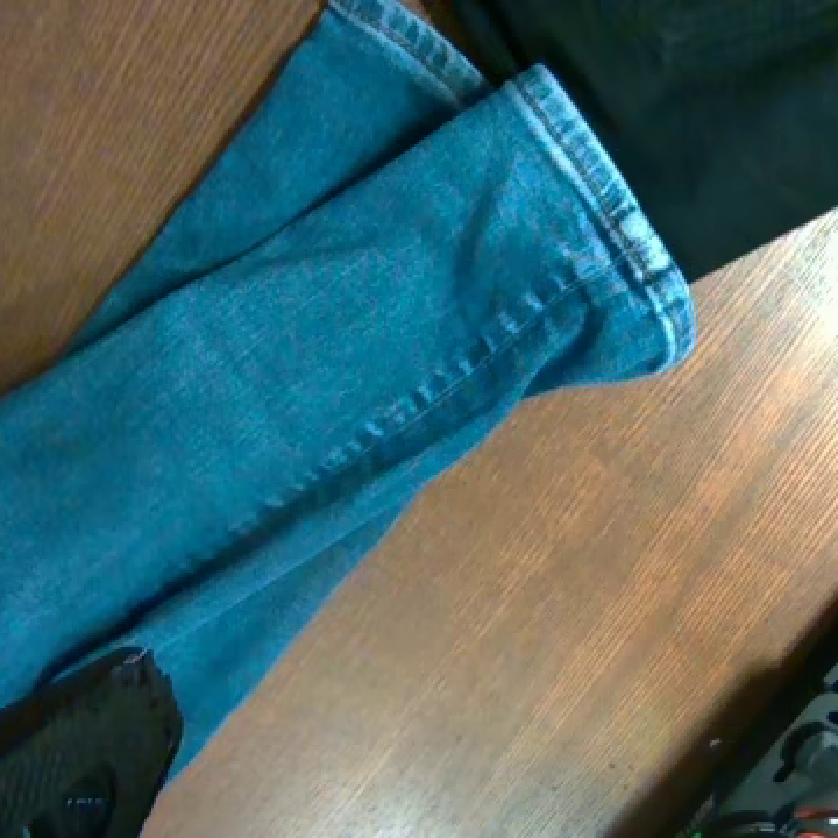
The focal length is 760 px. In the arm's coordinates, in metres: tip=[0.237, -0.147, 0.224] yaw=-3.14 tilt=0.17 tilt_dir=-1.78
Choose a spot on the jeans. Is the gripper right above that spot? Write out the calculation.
Jeans: pixel (403, 271)
Spot straight below the gripper: (503, 366)
Offset right in the picture ≈ -0.039 m
Offset up in the picture ≈ 0.037 m
Picture right, in the arm's axes = (cos(yaw), sin(yaw)) = (cos(-3.14), sin(-3.14)) = (-1.000, -0.002)
Picture up, in the arm's axes = (-sin(yaw), cos(yaw)) = (0.002, -1.000)
Move = offset right * picture right + offset up * picture up = -0.039 * (-1.000, -0.002) + 0.037 * (0.002, -1.000) = (0.039, -0.037) m
Goal = tip + move = (0.237, -0.147) + (0.039, -0.037) = (0.276, -0.184) m
Distance to move = sqrt(0.039^2 + (-0.037)^2) = 0.054 m
Lined up (within 0.02 m)? 0.054 >= 0.02, so no
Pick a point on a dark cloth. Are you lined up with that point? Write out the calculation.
Dark cloth: pixel (767, 105)
Spot straight below the gripper: (503, 366)
Offset right in the picture ≈ 0.092 m
Offset up in the picture ≈ 0.096 m
Picture right, in the arm's axes = (cos(yaw), sin(yaw)) = (cos(-3.14), sin(-3.14)) = (-1.000, -0.002)
Picture up, in the arm's axes = (-sin(yaw), cos(yaw)) = (0.002, -1.000)
Move = offset right * picture right + offset up * picture up = 0.092 * (-1.000, -0.002) + 0.096 * (0.002, -1.000) = (-0.092, -0.096) m
Goal = tip + move = (0.237, -0.147) + (-0.092, -0.096) = (0.145, -0.243) m
Distance to move = sqrt((-0.092)^2 + (-0.096)^2) = 0.133 m
Lined up (within 0.02 m)? 0.133 >= 0.02, so no
